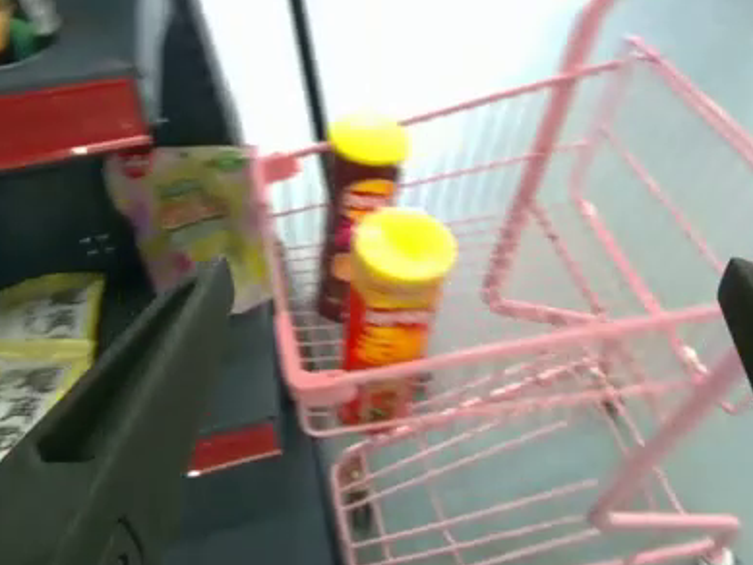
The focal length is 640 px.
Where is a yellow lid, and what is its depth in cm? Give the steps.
Location: (364, 136)
Opposite edges: (328, 140), (407, 140)
Size in pixels = 407 - 328 = 79 px
True size ≈ 6.6 cm
Distance = focal length * true size / size in pixels = 640 * 6.6 / 79 = 53.5 cm
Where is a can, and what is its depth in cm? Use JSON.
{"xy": [403, 240], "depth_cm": 43.3}
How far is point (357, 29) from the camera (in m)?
2.21
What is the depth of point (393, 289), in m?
0.43
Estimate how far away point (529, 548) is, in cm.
109.5
